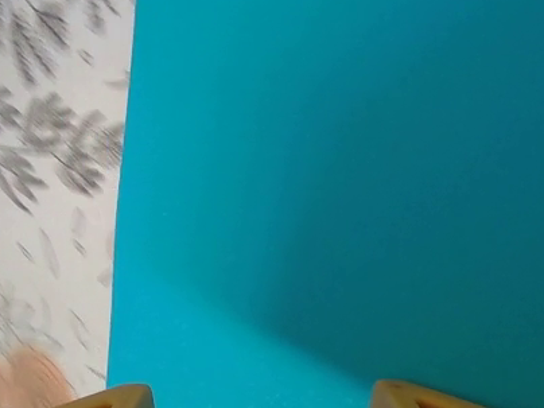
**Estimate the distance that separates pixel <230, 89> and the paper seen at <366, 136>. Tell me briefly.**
distance from pixel <230, 89> to the paper seen at <366, 136> is roughly 30 mm

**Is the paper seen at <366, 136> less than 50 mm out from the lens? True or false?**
false

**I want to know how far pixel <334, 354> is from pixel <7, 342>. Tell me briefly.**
The distance separating pixel <334, 354> and pixel <7, 342> is roughly 133 mm.

